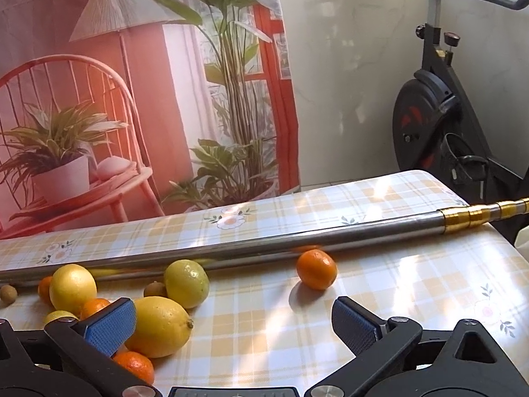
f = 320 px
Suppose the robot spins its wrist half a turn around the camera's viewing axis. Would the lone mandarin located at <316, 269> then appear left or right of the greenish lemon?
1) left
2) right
1

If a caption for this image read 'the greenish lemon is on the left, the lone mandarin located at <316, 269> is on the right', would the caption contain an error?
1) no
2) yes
1

